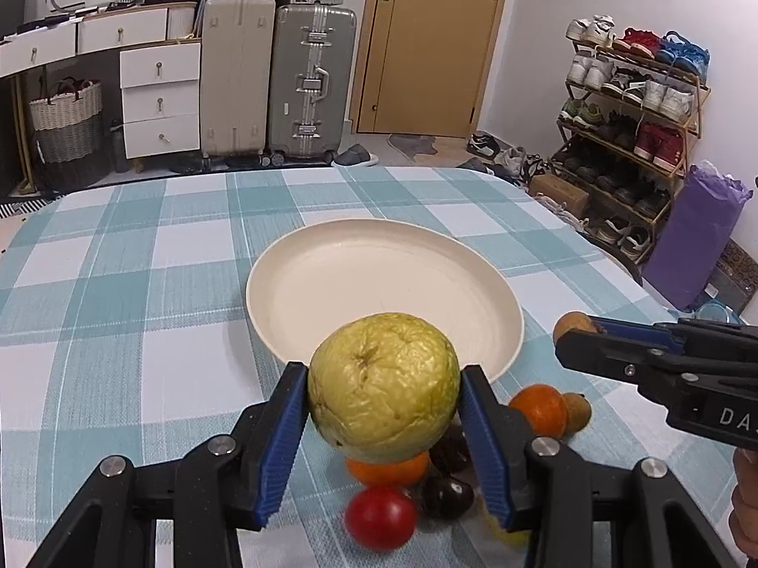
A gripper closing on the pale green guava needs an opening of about 4.6 cm.
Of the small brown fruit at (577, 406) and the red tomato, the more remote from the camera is the small brown fruit.
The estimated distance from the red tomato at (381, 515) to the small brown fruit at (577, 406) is 15.3 cm.
